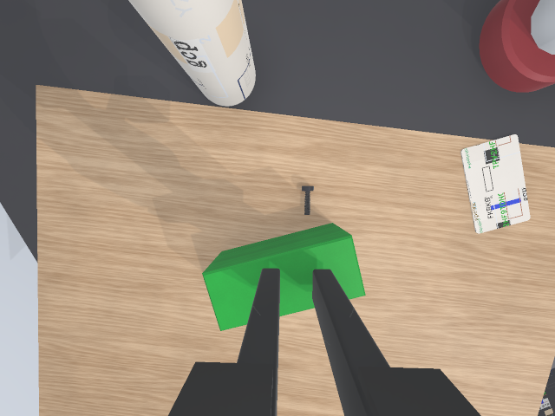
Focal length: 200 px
How far does the camera sit from the block at <294, 264>?
A. 779 millimetres
B. 256 millimetres
C. 446 millimetres
D. 146 millimetres
Answer: D. 146 millimetres
What is the distance between the camera and the bolt at <307, 198>?
A. 108 millimetres
B. 188 millimetres
C. 62 millimetres
Answer: B. 188 millimetres
Could you tell me how far apart the block at <294, 264> and the bolt at <307, 198> really are?
A. 68 millimetres
B. 97 millimetres
Answer: A. 68 millimetres
Is distance camera to the can at <205, 43> smaller than 56 millimetres?
A. Yes
B. No
Answer: B. No
